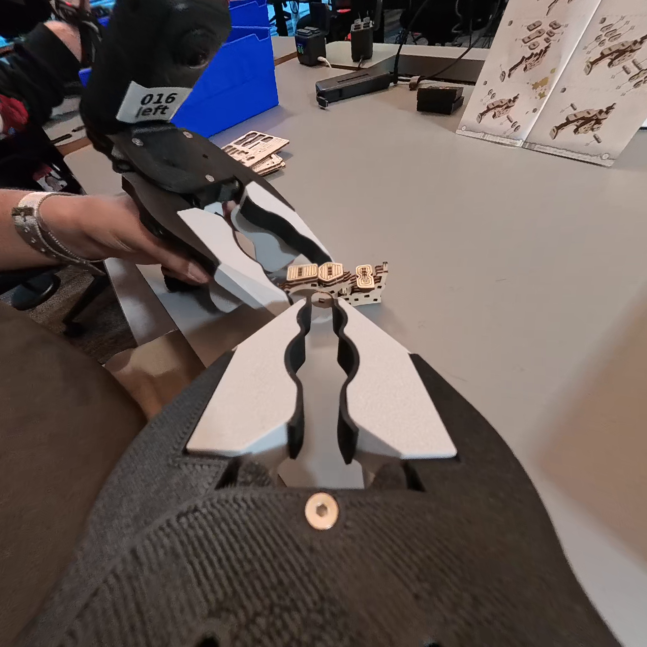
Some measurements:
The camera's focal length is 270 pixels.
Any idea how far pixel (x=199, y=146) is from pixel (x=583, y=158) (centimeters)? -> 37.9 cm
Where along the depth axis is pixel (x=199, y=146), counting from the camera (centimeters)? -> 19.4 cm
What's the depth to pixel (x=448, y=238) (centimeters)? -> 25.5 cm
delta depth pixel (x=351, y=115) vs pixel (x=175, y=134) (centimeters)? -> 26.5 cm
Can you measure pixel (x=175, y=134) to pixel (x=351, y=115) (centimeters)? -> 37.3 cm
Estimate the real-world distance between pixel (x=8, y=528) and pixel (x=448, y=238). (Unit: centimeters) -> 35.8 cm
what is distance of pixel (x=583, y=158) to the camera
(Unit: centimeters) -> 28.8 cm
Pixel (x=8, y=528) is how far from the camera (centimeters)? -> 14.3 cm
